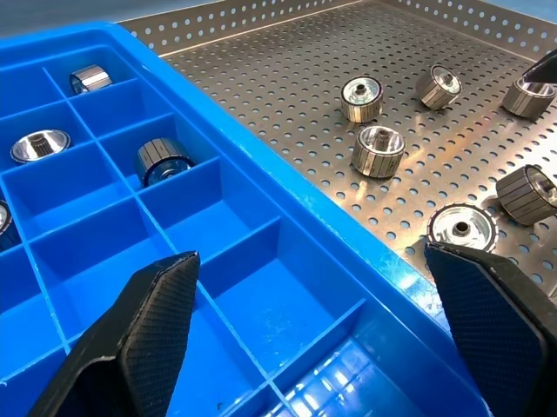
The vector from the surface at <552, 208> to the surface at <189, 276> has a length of 23.3 cm.
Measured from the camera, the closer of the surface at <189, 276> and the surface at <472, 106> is the surface at <189, 276>.
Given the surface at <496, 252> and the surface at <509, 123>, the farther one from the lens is the surface at <509, 123>.
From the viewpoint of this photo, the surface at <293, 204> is 16.1 cm away.
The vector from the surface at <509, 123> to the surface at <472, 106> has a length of 3.9 cm.
